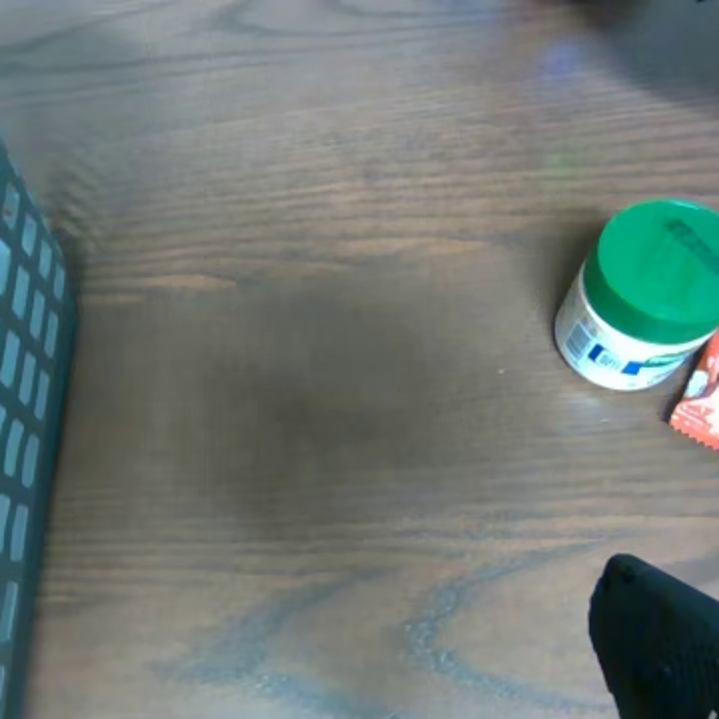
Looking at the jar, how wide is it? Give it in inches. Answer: 2.5 inches
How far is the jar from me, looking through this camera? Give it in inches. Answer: 11.3 inches
